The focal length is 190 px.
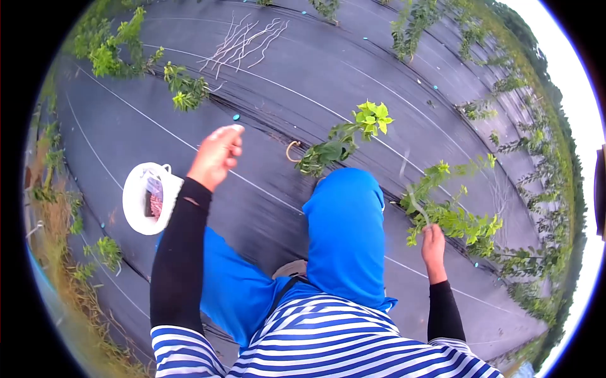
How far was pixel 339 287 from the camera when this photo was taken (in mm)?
354

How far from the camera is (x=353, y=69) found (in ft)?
2.997

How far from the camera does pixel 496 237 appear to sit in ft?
2.581

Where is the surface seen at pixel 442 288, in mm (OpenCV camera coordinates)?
(297, 226, 341)

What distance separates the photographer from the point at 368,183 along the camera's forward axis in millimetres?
330

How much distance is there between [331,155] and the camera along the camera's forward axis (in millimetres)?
487

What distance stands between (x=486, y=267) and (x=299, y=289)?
3.843 ft

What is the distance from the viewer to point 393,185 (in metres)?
0.792

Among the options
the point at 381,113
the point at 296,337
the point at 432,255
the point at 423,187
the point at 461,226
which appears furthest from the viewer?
the point at 423,187

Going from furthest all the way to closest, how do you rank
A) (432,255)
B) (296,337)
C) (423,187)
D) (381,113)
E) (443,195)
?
(443,195)
(423,187)
(432,255)
(381,113)
(296,337)

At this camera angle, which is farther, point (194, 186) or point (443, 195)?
point (443, 195)

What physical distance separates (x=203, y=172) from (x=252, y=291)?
0.265 meters

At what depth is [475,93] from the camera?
3.166 feet

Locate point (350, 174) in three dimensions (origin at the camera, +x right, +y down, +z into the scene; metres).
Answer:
(0.060, -0.031, 0.329)

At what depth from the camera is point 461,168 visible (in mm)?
592

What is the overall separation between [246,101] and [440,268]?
0.917m

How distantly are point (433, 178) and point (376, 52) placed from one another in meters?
0.936

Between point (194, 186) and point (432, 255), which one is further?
point (432, 255)

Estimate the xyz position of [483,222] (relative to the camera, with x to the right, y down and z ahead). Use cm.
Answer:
(44.4, 7.8, 36.6)

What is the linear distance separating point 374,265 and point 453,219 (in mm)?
364

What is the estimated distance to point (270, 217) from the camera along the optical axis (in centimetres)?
74.9

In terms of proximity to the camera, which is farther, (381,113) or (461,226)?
(461,226)

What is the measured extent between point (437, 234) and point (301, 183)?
0.522m
